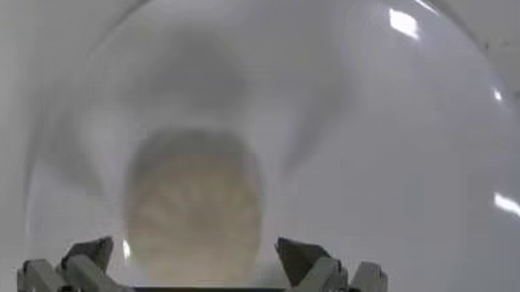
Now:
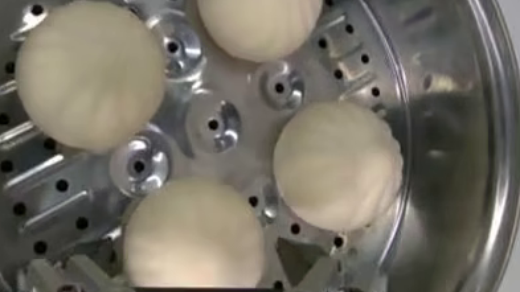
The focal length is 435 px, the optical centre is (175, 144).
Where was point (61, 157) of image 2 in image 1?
out of view
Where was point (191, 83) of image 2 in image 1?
out of view
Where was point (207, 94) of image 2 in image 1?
out of view
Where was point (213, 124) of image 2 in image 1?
out of view
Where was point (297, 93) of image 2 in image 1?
out of view
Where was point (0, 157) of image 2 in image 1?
out of view
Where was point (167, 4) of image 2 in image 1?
out of view
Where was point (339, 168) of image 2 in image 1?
out of view
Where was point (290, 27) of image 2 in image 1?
out of view
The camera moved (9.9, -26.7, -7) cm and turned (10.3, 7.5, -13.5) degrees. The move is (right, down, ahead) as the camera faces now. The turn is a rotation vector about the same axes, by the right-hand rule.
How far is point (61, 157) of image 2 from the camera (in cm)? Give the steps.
Match in image 1: out of view, so can't triangulate
Depth: about 23.5 cm
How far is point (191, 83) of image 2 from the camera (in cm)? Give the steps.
Match in image 1: out of view, so can't triangulate
Depth: about 25.7 cm
